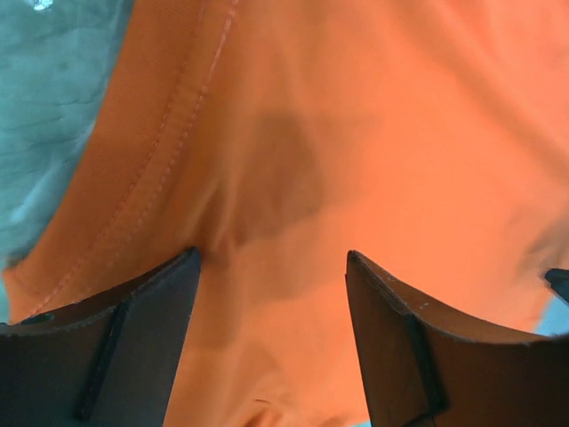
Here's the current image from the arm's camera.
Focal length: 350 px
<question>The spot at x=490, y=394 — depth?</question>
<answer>5.1 centimetres</answer>
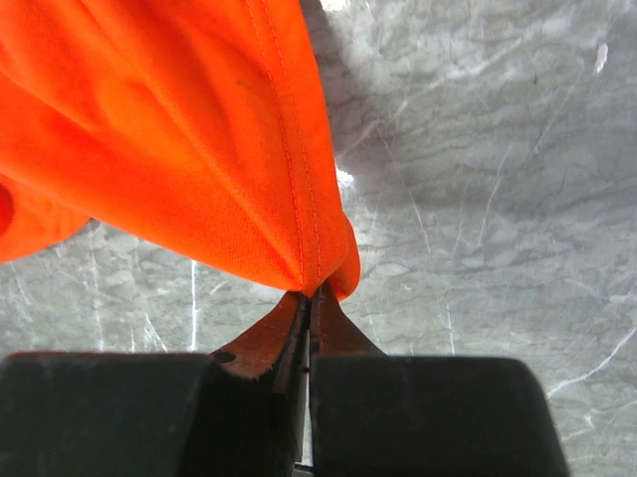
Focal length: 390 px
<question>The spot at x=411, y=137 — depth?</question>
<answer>16.8 centimetres</answer>
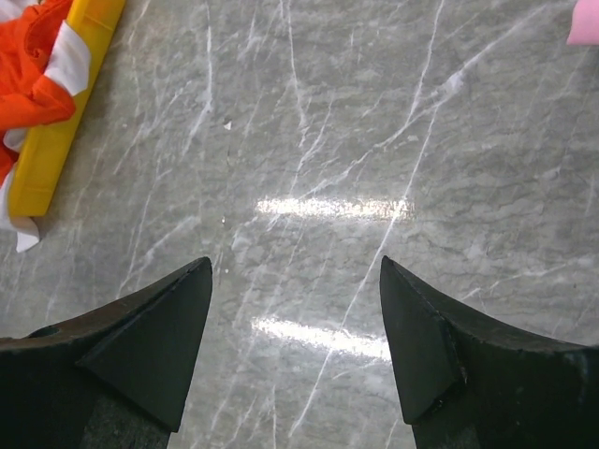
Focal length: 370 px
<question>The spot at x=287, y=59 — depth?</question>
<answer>37.6 centimetres</answer>
